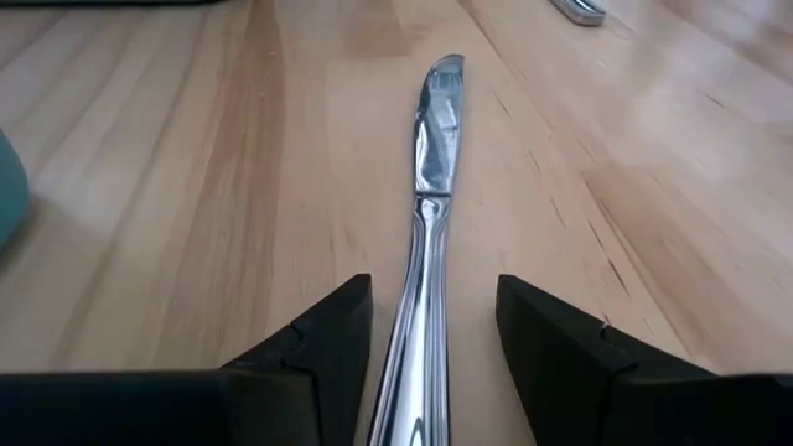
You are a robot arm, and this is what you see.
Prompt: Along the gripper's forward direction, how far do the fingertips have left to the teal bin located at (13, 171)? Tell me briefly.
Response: 19 mm.

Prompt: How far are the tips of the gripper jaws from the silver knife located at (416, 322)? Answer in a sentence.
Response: It's 15 mm.

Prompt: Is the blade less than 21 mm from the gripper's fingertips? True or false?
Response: False

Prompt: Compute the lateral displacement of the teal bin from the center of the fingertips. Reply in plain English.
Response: 124 mm to the left to line up with the teal bin.

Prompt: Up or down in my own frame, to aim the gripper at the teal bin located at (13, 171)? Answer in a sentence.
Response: For pointing at the teal bin located at (13, 171), the required vertical shift in the gripper frame is up.

